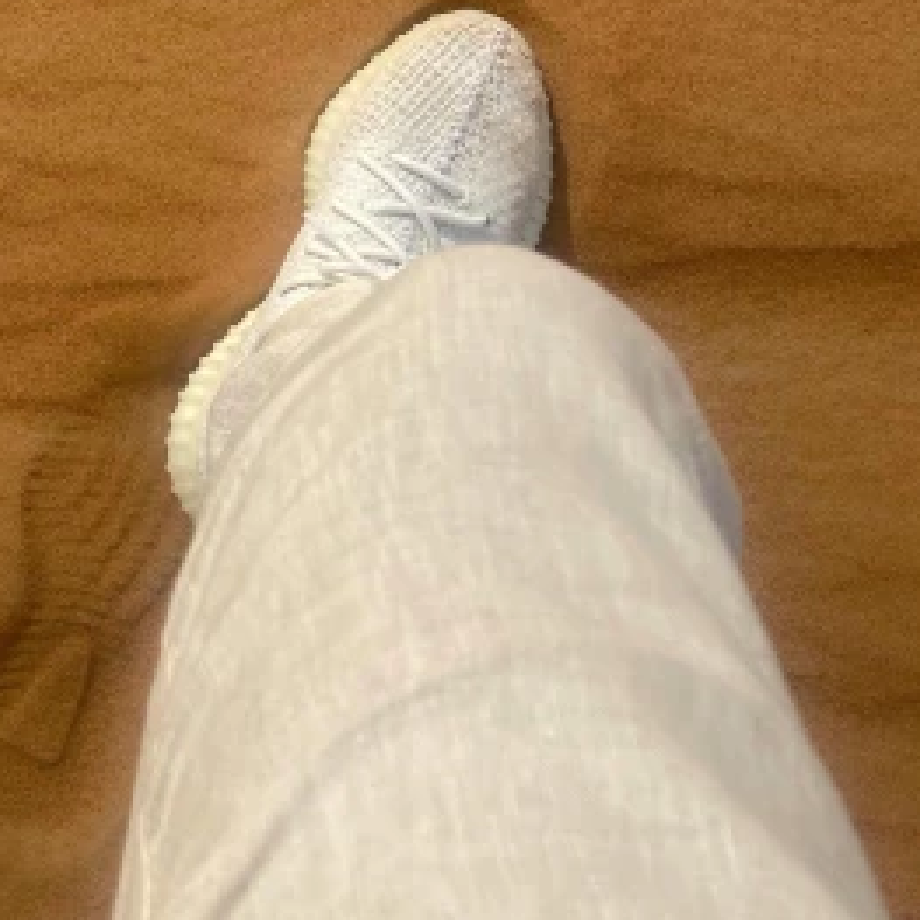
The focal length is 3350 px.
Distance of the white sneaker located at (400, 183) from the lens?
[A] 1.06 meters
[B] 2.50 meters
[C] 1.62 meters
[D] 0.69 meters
C
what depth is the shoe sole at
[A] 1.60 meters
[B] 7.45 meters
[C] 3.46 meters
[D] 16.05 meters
A
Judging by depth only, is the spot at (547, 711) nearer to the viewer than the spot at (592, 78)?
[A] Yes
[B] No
A
